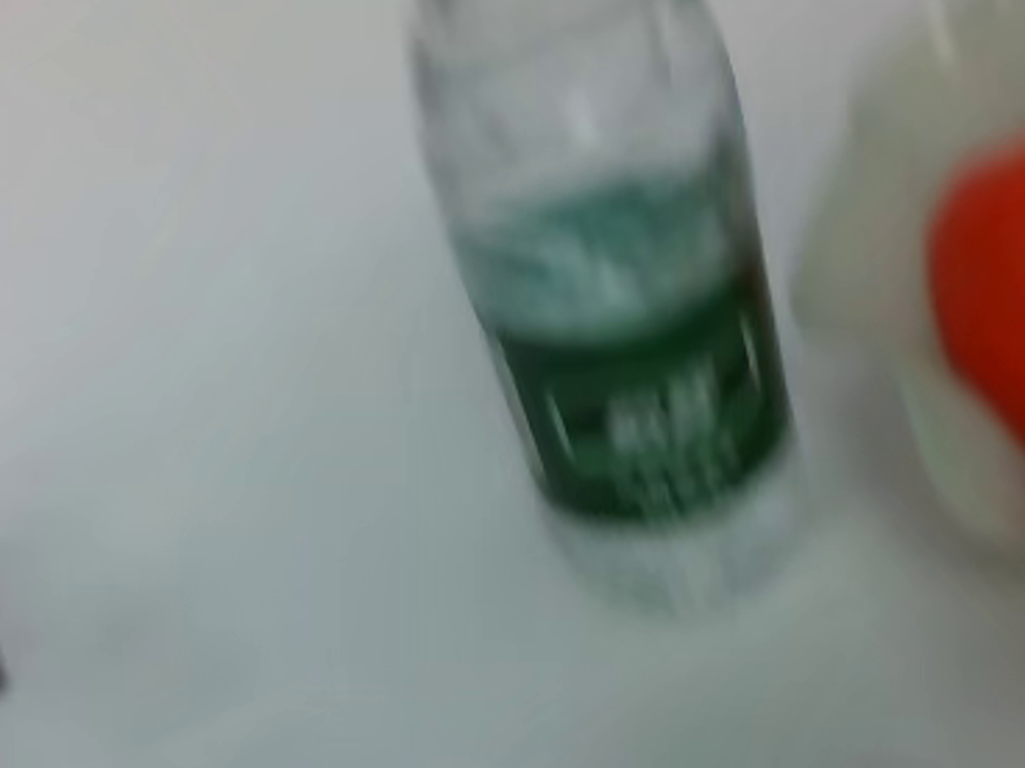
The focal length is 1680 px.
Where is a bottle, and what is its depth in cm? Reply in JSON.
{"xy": [586, 151], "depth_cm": 29.3}
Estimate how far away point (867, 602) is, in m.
0.37
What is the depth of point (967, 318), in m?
0.34
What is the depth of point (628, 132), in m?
0.29
